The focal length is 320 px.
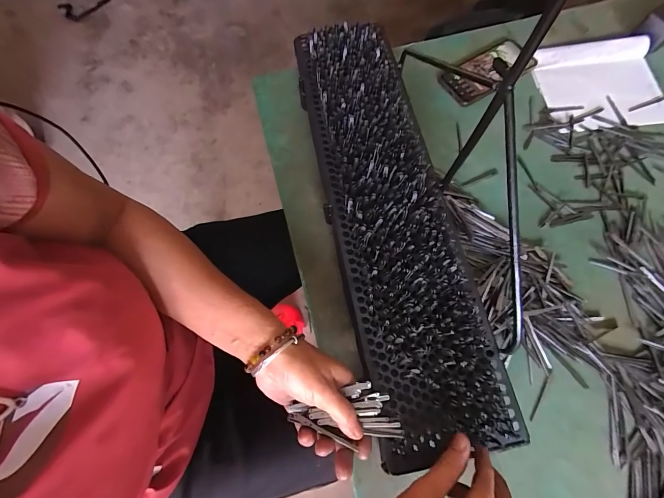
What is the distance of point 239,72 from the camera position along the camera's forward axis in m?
1.313

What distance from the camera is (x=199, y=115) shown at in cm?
137.8

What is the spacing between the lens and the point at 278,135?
1.786 feet

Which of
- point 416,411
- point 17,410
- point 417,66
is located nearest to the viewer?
point 17,410

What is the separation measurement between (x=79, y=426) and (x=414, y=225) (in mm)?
341

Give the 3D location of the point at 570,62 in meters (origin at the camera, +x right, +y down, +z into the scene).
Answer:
(0.426, -0.333, 0.578)

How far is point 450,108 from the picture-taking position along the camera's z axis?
1.782 ft

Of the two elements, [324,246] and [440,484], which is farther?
[324,246]

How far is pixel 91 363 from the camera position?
0.730 ft

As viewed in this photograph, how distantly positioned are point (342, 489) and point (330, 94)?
0.939 meters

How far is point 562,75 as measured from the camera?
0.568 meters

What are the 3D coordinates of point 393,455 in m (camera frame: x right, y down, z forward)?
(0.062, 0.208, 0.324)

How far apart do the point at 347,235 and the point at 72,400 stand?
0.290 m

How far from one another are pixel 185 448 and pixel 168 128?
134.2 centimetres

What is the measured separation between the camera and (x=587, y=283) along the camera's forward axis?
0.437 meters

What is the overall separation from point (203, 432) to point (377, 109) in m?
0.463

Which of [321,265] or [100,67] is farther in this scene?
[100,67]

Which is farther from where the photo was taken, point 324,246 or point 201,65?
point 201,65

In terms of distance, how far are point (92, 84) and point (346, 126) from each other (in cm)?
164.3

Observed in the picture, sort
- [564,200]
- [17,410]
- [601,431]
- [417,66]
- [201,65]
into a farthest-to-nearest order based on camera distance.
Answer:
[201,65], [417,66], [564,200], [601,431], [17,410]

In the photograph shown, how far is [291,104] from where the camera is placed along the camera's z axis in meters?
0.555

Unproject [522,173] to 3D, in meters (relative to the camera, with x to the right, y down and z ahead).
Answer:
(0.289, -0.115, 0.491)

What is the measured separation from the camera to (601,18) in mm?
626
